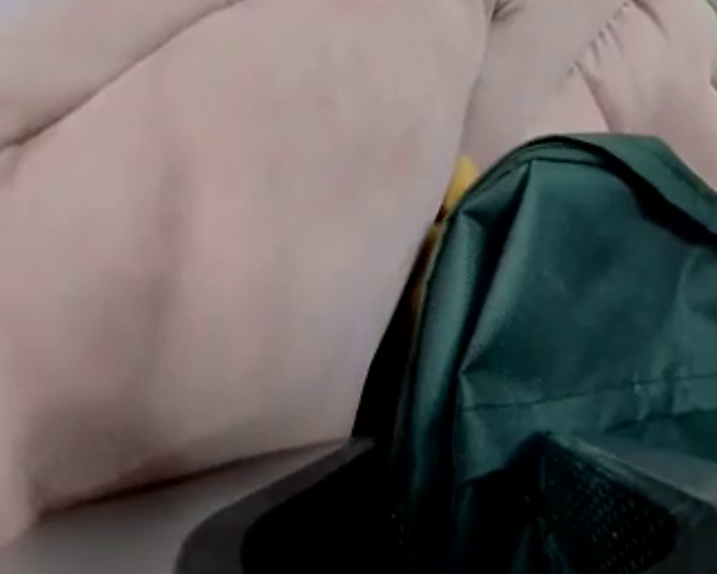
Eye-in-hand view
Depth-wise, the spot at pixel (x=504, y=210) or the spot at pixel (x=457, y=81): which comes first? Answer: The spot at pixel (x=504, y=210).
Where along the depth axis is the spot at pixel (x=397, y=83), counting from the camera? Answer: 0.102 m.
Guess how far the spot at pixel (x=522, y=78) is from the lens. Answer: 0.181 m.
Is the spot at pixel (x=575, y=383) more than 0.04 m from where the picture was taken? Answer: Yes.
What's the z-distance of the spot at pixel (x=584, y=323) from the camera? Answer: 0.101 m.
Estimate depth: the spot at pixel (x=560, y=370). Answer: 0.100 m.
